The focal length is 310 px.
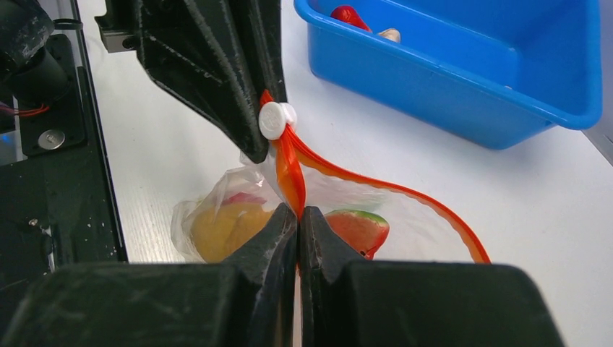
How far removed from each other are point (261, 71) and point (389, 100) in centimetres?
36.6

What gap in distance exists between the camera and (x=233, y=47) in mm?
128

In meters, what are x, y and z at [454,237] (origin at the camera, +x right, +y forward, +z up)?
(0.195, 0.403, -0.085)

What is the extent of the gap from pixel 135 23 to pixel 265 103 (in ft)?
0.261

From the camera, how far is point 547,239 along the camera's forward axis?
41.7 cm

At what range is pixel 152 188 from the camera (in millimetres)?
386

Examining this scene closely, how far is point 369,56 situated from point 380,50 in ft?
0.082

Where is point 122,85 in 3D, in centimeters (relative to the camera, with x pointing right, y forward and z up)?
(-26.2, 44.6, 12.5)

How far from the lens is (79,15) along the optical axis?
1.619 feet

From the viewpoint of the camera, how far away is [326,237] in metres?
0.101

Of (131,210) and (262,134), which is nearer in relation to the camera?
(262,134)

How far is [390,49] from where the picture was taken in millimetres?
367

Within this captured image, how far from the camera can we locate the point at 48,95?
0.400 metres

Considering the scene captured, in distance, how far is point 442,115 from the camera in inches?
17.44

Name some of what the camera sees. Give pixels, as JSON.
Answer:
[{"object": "orange zipper", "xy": [412, 194]}]

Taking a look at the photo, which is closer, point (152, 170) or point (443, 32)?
point (152, 170)

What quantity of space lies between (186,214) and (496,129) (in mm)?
421

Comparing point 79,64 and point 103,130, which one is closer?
point 103,130
